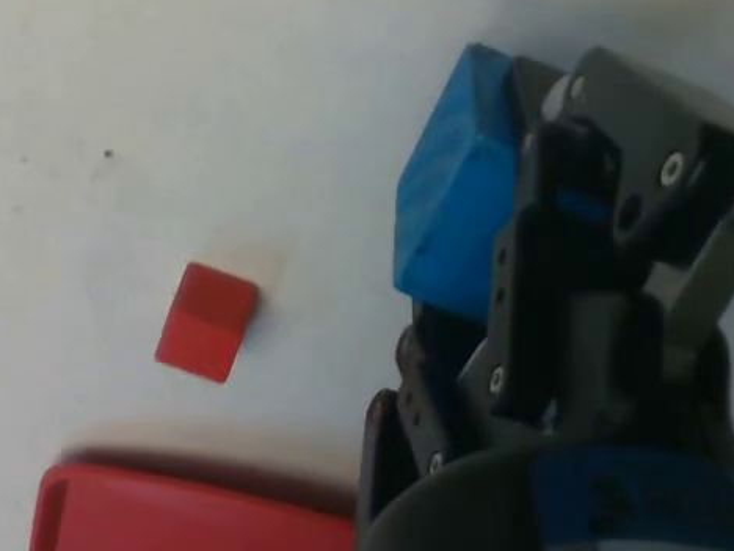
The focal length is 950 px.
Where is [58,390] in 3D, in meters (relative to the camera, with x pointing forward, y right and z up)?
(0.417, -0.135, -0.050)

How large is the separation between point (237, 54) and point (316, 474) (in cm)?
20.8

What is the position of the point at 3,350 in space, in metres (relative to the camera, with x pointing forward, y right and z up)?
(0.405, -0.154, -0.032)

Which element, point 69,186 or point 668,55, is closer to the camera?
point 668,55

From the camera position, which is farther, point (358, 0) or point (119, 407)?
point (119, 407)

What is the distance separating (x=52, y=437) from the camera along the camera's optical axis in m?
0.44

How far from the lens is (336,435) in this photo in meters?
0.42

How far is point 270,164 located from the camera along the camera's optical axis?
33.3cm

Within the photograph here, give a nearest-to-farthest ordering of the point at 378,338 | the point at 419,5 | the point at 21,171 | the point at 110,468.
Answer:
the point at 419,5, the point at 21,171, the point at 378,338, the point at 110,468

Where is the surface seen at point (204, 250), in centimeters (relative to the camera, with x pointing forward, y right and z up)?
(36.0, -6.1, 0.9)

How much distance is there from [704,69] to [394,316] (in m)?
0.14

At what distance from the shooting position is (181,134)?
1.079 feet

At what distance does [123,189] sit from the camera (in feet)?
1.14

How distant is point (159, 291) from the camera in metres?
0.38

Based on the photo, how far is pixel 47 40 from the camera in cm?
31.2

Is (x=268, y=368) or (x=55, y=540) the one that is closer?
(x=268, y=368)

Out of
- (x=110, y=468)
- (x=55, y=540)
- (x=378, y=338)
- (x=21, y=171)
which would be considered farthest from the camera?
(x=55, y=540)

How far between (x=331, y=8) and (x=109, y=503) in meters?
0.28

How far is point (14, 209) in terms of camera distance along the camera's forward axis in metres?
0.36

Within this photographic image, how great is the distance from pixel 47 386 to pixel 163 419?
0.05 metres

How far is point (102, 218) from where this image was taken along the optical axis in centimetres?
35.5

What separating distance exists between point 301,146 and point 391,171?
0.03 meters

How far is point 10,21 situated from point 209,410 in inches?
7.16
